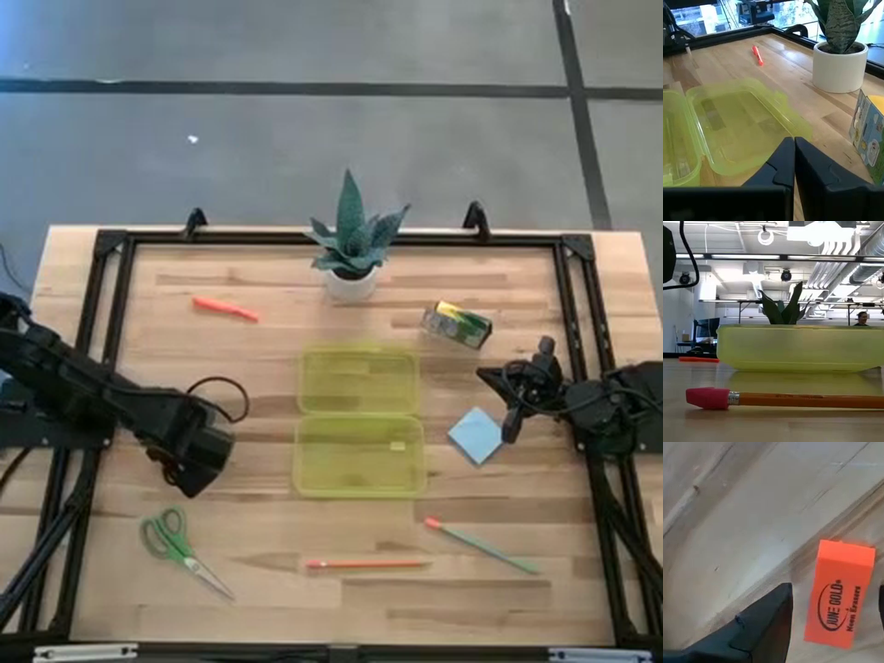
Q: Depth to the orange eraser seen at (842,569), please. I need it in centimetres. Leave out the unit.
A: 9.9
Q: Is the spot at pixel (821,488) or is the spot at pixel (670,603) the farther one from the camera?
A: spot at pixel (670,603)
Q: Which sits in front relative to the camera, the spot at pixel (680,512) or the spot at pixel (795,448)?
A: spot at pixel (795,448)
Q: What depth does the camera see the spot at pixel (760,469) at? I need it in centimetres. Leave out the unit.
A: 9.9
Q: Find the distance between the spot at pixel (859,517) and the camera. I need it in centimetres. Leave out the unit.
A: 9.5
